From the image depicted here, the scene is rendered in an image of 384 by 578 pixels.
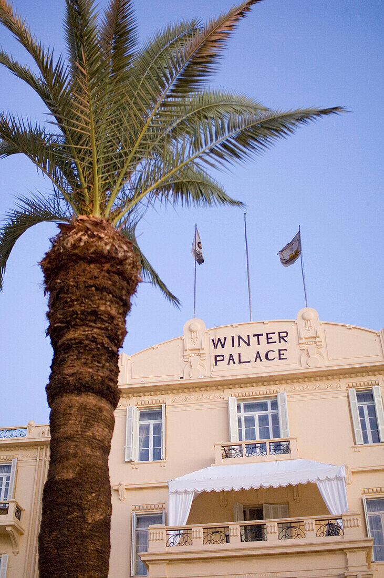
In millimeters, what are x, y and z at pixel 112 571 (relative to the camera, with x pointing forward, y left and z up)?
(20797, 2314, -8184)

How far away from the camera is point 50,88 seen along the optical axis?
41.8 feet

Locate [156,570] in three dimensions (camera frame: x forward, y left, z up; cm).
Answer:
(1862, 93, -730)

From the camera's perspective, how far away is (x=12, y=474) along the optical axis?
23.7 meters

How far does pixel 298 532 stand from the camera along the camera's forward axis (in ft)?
61.7

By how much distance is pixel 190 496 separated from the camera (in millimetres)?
19922

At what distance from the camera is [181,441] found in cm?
2244

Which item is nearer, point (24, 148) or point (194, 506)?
point (24, 148)

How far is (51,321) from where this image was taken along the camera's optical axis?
11195 millimetres

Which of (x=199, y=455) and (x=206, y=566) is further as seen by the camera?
(x=199, y=455)

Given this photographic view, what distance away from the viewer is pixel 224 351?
926 inches

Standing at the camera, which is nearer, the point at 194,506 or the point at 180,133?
the point at 180,133

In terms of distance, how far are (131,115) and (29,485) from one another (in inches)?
588

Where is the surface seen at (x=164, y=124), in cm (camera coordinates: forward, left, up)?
(1345, 51, 308)

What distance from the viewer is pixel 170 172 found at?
43.9 ft

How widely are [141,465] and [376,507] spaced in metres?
7.09

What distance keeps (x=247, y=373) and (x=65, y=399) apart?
13.2 meters

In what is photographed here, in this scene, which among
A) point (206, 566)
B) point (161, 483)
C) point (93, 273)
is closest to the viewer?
point (93, 273)

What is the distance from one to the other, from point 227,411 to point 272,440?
1.92 meters

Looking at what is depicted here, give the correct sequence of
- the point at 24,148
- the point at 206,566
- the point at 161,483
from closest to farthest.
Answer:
the point at 24,148 → the point at 206,566 → the point at 161,483

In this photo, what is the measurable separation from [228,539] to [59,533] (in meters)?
11.2

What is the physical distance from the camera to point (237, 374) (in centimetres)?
2295

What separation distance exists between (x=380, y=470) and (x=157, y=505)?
21.9 feet
